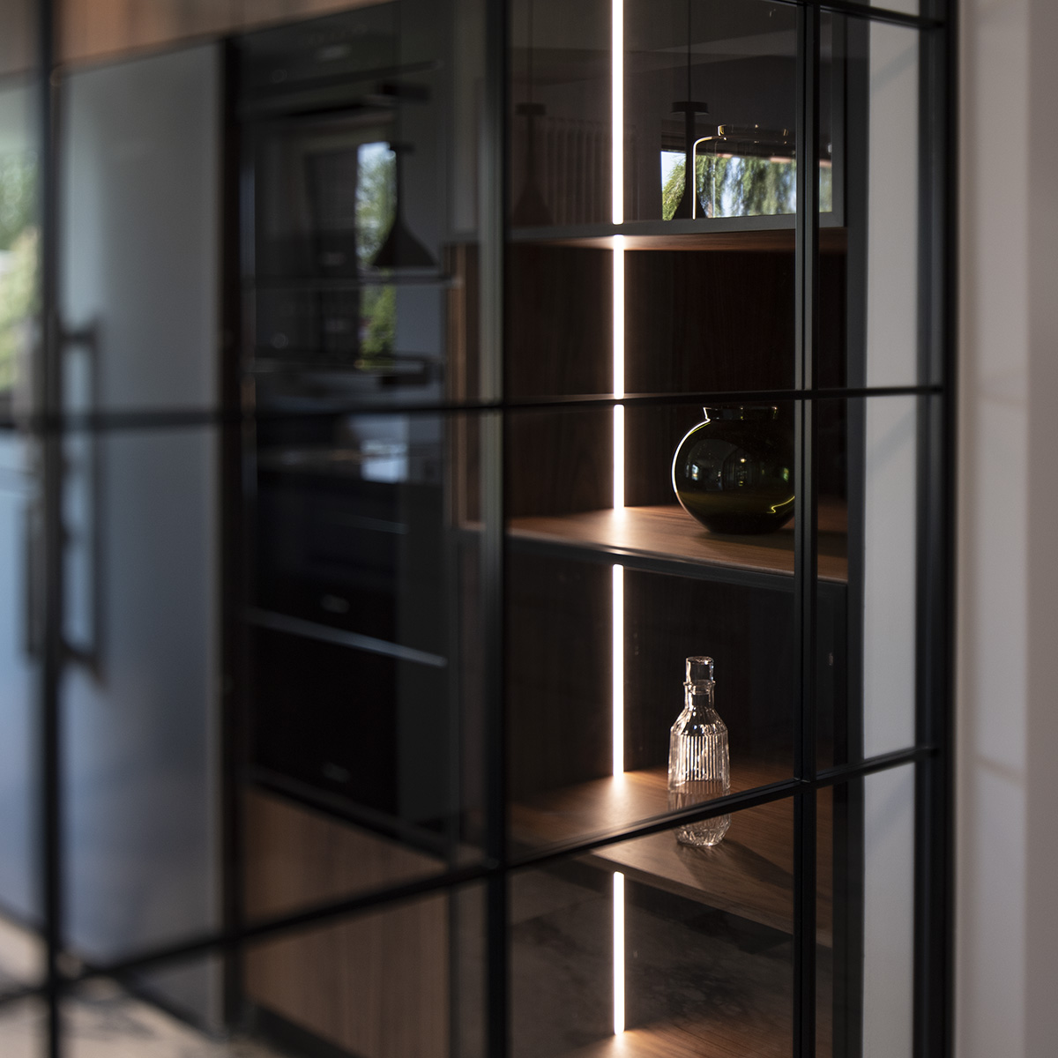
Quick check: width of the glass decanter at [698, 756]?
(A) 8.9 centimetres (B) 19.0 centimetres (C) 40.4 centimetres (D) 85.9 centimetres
A

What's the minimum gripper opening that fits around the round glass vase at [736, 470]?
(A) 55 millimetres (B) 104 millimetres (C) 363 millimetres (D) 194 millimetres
D

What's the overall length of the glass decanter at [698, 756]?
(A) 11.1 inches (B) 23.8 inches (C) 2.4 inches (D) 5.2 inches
A

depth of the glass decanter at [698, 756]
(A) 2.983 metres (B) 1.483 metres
A

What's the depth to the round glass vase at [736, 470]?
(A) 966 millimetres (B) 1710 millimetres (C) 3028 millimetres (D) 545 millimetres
C

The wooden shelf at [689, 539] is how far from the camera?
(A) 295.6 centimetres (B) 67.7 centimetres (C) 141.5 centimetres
A

